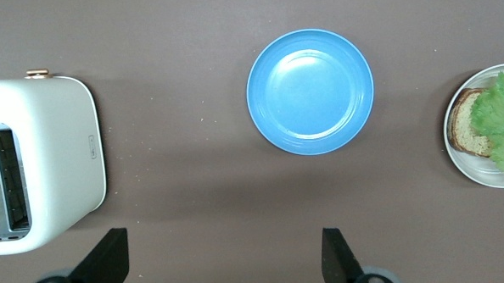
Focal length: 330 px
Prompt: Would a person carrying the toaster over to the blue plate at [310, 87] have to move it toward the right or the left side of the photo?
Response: Right.

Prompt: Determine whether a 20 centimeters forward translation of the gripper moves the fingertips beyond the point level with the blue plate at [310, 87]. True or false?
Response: False.

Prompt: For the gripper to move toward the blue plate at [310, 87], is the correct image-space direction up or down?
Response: Up.

